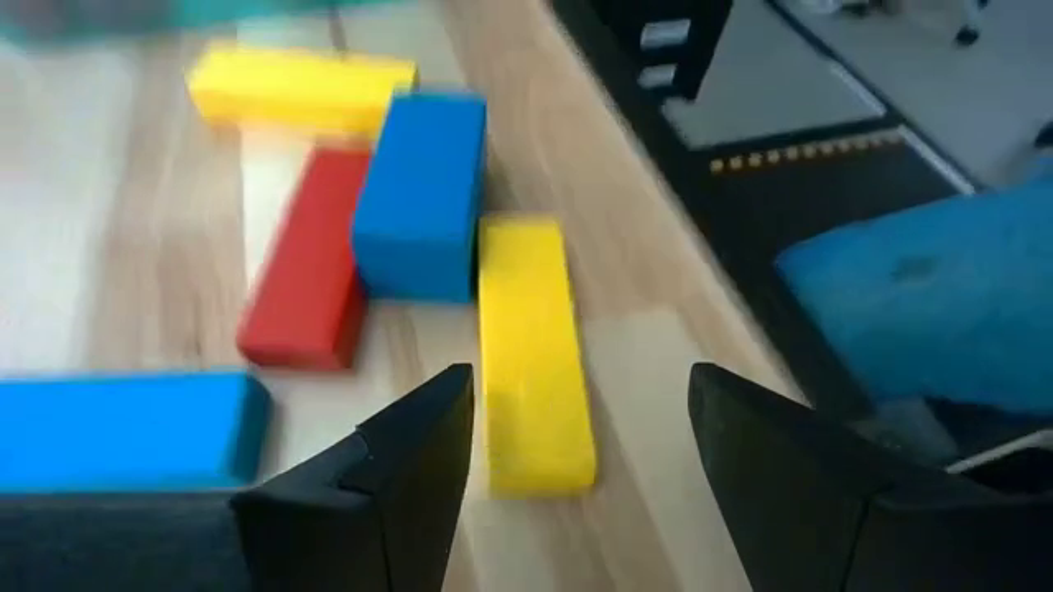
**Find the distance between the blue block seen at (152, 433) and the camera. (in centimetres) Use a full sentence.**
The distance from the camera to the blue block seen at (152, 433) is 11.2 cm.

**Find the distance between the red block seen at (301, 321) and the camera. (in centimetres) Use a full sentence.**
The distance from the camera to the red block seen at (301, 321) is 13.1 cm.

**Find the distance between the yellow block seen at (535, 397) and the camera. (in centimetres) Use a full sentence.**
The distance from the camera to the yellow block seen at (535, 397) is 12.5 cm.

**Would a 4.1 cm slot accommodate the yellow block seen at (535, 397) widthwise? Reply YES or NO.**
YES

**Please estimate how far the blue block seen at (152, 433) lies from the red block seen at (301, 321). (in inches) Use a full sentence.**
The distance from the blue block seen at (152, 433) to the red block seen at (301, 321) is 1.5 in.

